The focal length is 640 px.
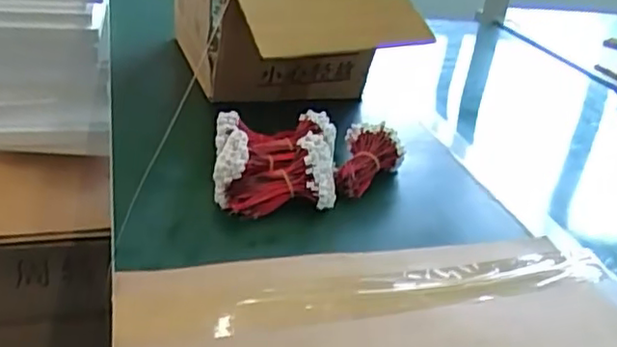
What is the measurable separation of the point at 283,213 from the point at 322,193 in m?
0.04

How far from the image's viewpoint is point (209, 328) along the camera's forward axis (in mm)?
475

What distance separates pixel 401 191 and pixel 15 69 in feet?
2.43

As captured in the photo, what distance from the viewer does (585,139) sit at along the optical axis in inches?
98.56

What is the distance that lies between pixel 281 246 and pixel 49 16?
68.0 cm

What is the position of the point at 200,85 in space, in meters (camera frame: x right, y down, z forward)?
(-0.145, -0.118, 0.863)

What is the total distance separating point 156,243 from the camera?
56.7 centimetres

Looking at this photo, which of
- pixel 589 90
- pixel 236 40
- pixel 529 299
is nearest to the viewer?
pixel 529 299

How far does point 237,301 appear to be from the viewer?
0.51 meters

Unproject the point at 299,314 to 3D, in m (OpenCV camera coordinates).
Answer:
(-0.007, 0.110, 0.501)

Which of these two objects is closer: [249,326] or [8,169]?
[249,326]

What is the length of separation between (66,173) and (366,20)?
2.309 ft

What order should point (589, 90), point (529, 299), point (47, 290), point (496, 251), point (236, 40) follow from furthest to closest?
point (589, 90) > point (47, 290) > point (236, 40) > point (496, 251) > point (529, 299)

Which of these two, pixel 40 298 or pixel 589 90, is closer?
pixel 40 298

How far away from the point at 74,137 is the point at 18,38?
7.56 inches

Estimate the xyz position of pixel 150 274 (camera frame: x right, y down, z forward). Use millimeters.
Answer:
(-128, 82, 525)

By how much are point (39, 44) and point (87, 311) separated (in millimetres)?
473

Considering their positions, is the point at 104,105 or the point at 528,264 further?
the point at 104,105

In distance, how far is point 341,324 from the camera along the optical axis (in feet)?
1.63

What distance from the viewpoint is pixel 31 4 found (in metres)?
1.03

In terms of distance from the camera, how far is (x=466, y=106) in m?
1.75

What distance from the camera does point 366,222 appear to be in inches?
25.95

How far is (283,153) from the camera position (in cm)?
66.3
